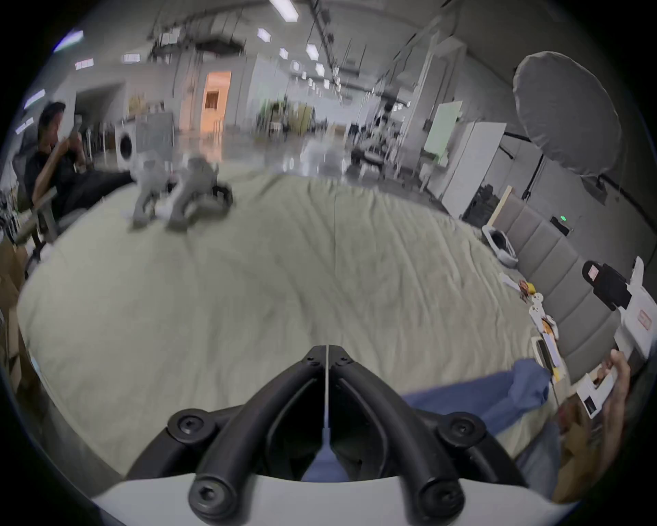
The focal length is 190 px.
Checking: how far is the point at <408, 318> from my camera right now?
Estimated at 0.345 metres.
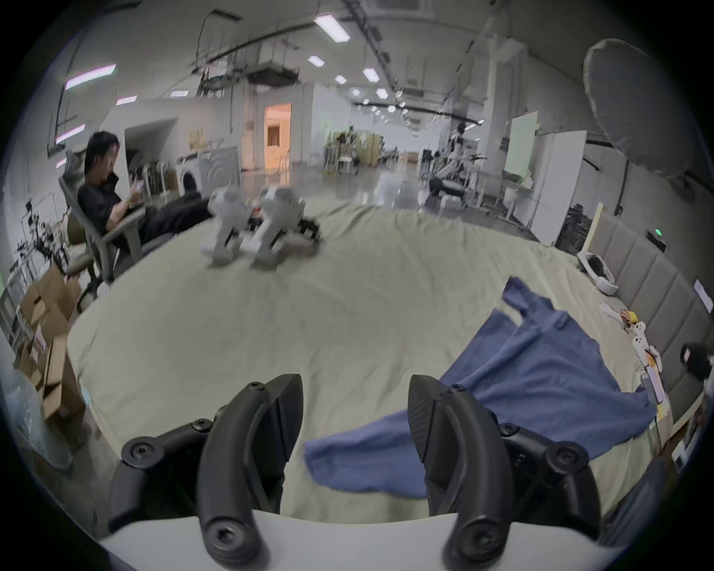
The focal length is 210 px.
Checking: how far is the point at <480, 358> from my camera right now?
Estimated at 0.324 metres.
